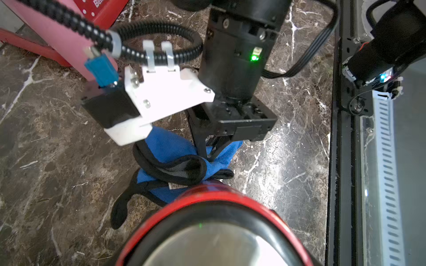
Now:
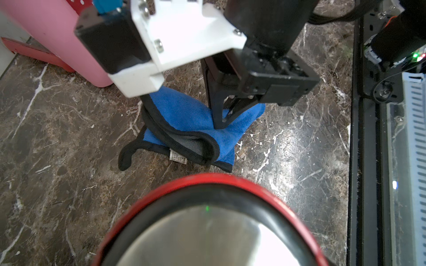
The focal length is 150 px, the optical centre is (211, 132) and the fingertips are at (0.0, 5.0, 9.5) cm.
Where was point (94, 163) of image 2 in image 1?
[86, 160]
